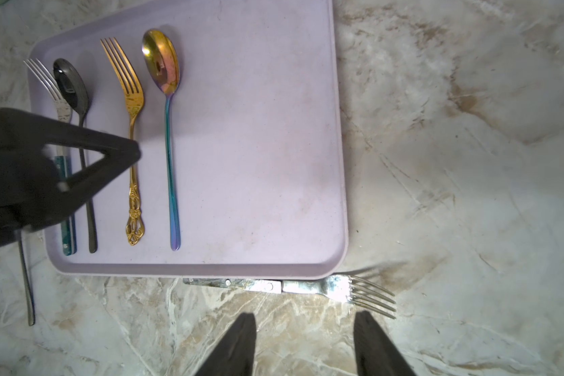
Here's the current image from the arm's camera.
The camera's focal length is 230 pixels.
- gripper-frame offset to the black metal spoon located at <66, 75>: left by 26.8 cm, up by 8.6 cm and forward by 21.5 cm
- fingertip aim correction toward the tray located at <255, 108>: left by 5.1 cm and up by 5.8 cm
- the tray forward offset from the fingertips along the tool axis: 16.9 cm
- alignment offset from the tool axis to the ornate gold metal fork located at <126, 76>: left by 19.6 cm and up by 8.5 cm
